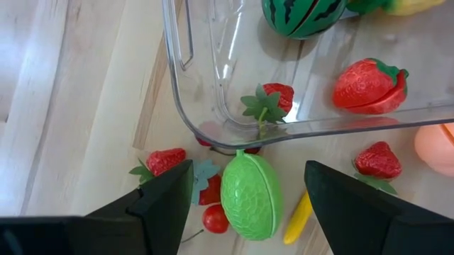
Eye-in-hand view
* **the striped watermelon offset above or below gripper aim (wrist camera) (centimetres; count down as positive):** -7
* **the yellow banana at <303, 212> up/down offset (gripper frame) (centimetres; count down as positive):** +8
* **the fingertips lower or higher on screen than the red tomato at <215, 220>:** higher
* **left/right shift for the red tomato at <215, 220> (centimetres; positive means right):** -2
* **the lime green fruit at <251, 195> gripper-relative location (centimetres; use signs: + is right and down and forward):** [+1, +5, +5]
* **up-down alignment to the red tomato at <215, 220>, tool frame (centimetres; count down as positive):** +8
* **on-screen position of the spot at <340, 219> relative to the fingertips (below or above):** below
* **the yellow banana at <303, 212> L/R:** right
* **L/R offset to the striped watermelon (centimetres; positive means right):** +4
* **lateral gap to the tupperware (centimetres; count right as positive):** -1
